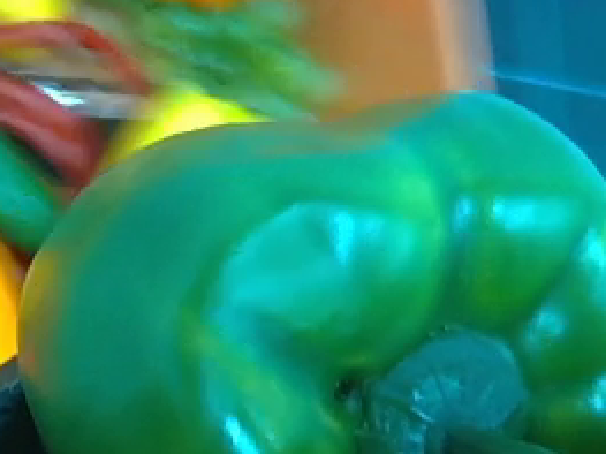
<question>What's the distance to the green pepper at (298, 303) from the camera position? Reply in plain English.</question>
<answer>The depth is 8.7 centimeters.</answer>
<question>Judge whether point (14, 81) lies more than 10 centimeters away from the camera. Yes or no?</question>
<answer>Yes</answer>
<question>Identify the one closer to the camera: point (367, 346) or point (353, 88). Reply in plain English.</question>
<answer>Point (367, 346) is closest.</answer>
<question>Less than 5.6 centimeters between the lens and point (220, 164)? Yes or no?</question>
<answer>No</answer>
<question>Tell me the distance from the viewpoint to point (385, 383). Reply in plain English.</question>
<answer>9.3 centimeters.</answer>
